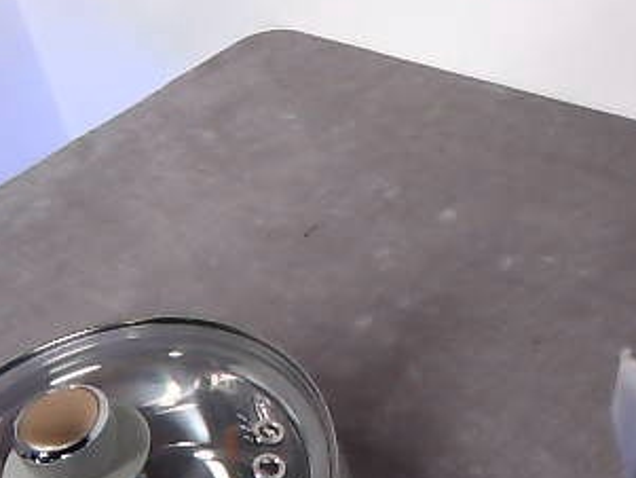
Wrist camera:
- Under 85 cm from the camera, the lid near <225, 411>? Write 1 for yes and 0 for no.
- 1
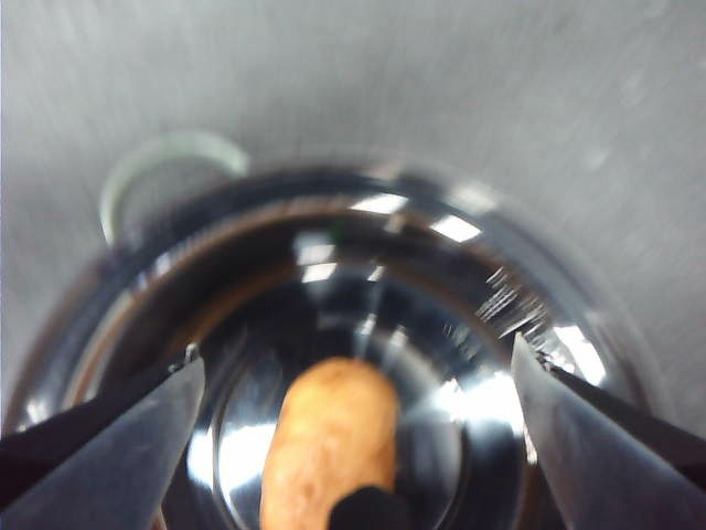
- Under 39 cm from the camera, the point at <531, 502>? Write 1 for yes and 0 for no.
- 1
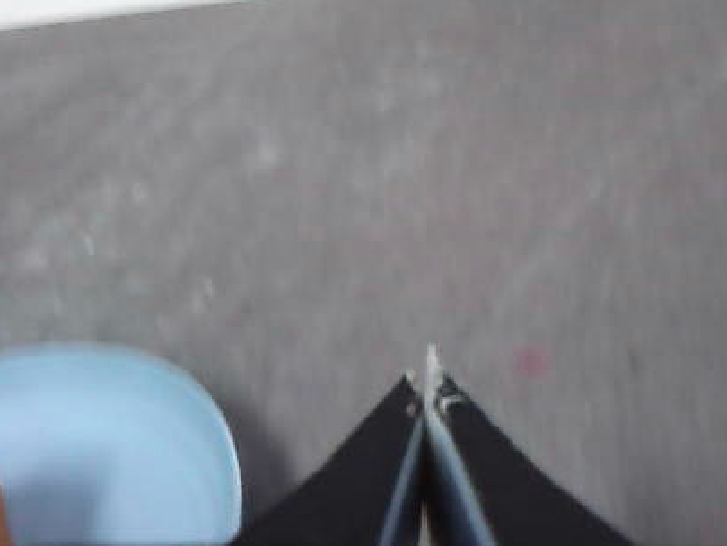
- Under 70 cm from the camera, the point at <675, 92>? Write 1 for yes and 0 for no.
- 1
